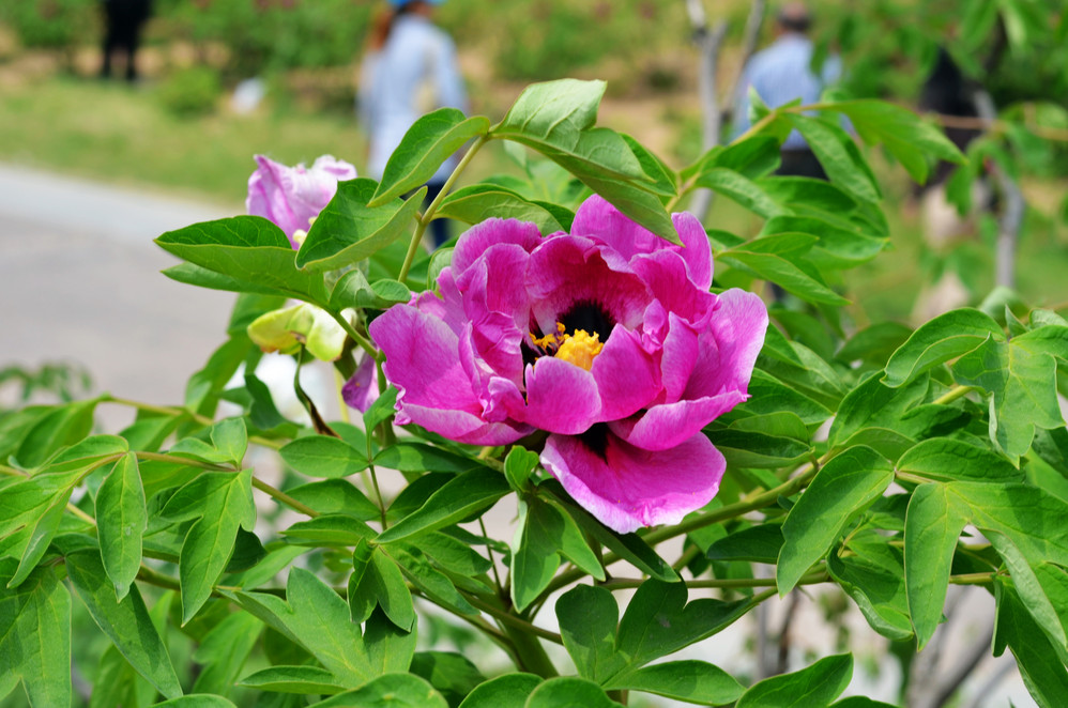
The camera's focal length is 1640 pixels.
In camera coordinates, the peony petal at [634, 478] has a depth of 63 cm.
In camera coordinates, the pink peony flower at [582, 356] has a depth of 68 cm.
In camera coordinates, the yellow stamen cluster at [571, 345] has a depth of 68 cm.
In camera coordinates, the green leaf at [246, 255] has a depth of 64 cm.
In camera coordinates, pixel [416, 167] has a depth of 62 cm.
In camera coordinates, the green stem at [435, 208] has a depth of 67 cm.
